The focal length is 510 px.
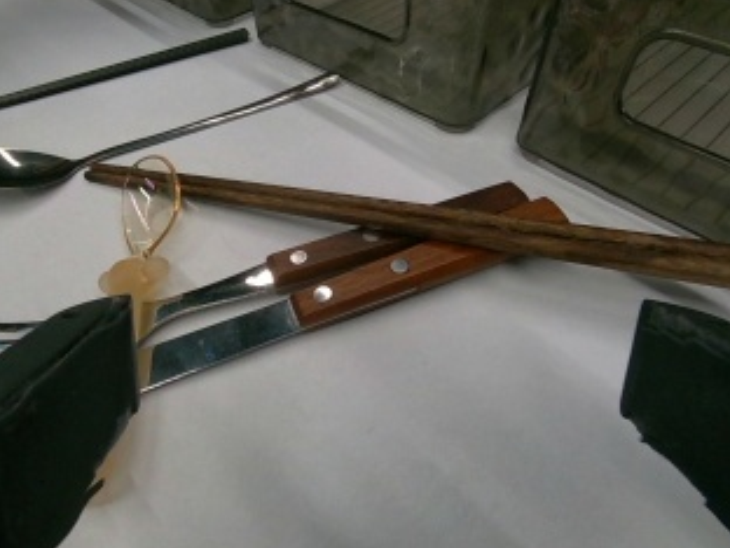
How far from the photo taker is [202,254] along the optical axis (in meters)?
0.186

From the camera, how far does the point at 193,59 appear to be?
0.928 feet

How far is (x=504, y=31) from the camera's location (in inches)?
8.23

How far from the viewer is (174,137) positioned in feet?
0.769

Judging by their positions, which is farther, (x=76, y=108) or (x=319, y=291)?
(x=76, y=108)

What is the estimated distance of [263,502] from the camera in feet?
0.424

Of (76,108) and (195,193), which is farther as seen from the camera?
(76,108)

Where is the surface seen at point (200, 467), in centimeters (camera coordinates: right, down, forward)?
(-4.5, 5.3, 13.5)

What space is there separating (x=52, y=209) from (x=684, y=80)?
286 mm

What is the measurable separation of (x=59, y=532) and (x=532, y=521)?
10.6 centimetres

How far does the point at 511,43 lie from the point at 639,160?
0.244 ft

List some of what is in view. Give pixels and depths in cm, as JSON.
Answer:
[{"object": "fork", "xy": [183, 303], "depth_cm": 16.8}]

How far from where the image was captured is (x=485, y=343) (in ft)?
0.526

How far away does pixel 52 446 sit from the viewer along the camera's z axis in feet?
0.199

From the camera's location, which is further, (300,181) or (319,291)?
(300,181)

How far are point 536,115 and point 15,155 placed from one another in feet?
0.712

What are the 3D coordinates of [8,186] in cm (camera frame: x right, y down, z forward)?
(-14.7, -3.6, 19.8)

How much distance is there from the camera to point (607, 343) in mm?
160
